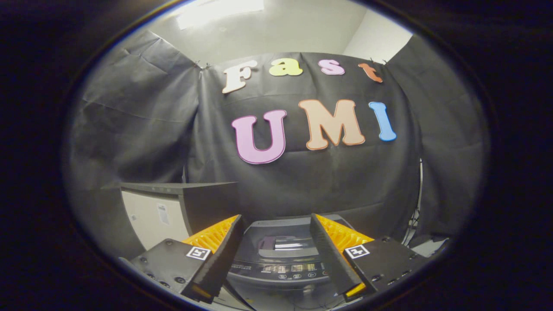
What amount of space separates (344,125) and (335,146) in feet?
0.397

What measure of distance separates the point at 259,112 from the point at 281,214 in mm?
526

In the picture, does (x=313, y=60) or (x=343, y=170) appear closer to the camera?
(x=343, y=170)

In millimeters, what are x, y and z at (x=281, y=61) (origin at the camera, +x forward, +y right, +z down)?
(670, 5, -706)

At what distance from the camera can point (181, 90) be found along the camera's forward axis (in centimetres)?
59.1

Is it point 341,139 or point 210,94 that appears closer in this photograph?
point 341,139

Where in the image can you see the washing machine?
(281,259)

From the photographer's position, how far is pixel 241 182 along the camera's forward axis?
22.97 inches

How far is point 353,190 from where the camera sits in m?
0.523

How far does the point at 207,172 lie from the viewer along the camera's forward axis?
613 millimetres

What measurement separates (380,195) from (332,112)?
1.582 feet

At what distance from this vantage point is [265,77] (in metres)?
0.654

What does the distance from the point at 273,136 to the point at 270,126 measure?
0.057 m

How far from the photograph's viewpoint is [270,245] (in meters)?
0.337

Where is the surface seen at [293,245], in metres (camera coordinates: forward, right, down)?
(0.333, 0.039, 0.272)

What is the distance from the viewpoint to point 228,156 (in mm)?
609

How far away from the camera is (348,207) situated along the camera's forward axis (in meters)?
0.518
